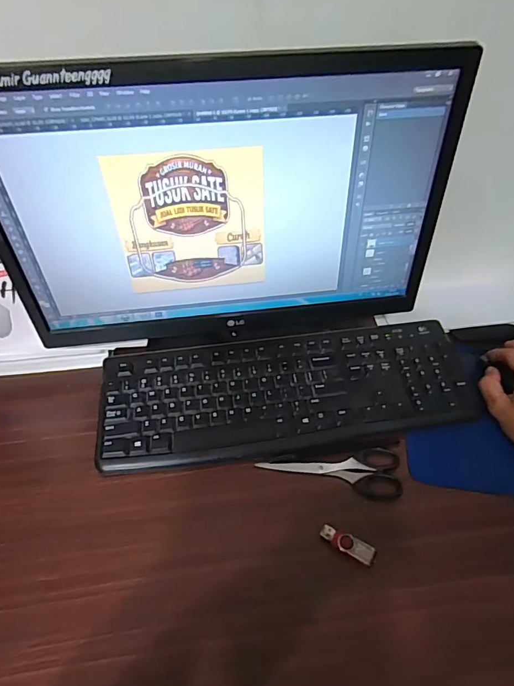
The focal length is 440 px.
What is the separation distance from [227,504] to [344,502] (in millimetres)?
119

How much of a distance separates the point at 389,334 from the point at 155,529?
36.2 cm

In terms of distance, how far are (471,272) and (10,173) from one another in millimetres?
610

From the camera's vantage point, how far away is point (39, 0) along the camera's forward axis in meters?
0.395

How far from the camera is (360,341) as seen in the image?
56.2 cm

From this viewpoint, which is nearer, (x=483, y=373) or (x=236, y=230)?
(x=236, y=230)

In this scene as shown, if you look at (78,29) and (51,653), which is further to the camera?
(78,29)

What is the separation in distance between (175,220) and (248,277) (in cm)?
9.9

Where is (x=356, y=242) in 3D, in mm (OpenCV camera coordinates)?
(106, -107, 464)

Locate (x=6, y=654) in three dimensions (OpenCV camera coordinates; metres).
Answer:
(-0.209, 0.261, 0.364)

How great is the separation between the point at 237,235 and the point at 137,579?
344 millimetres

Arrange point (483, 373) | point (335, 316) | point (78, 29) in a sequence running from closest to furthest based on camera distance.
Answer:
point (78, 29) < point (483, 373) < point (335, 316)

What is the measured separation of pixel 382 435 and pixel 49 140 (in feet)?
1.437

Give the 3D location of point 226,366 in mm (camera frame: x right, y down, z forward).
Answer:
(-37, 29, 541)

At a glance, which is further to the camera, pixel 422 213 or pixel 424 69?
pixel 422 213

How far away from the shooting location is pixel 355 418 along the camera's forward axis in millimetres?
500

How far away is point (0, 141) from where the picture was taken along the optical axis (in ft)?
1.194

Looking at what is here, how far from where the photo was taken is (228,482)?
464 mm

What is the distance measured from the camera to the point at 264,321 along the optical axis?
0.600 m

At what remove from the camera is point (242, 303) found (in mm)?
515

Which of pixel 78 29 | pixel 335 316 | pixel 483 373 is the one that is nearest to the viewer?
pixel 78 29

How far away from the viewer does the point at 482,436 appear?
0.486m

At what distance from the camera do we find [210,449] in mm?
483
